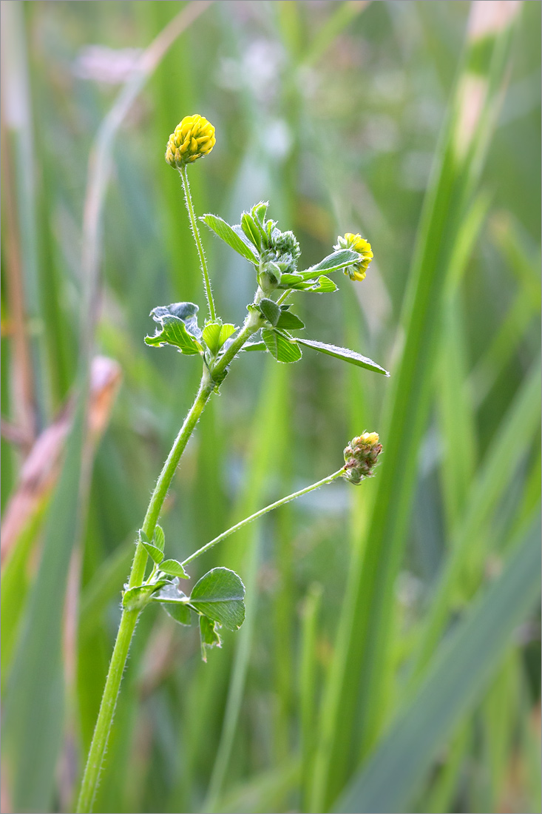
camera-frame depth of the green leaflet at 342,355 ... 0.114 meters
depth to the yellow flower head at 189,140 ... 0.117 meters
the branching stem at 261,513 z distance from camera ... 0.116 meters
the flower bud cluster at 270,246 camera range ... 0.120 meters
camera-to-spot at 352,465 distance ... 0.119 meters
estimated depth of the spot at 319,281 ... 0.119 meters
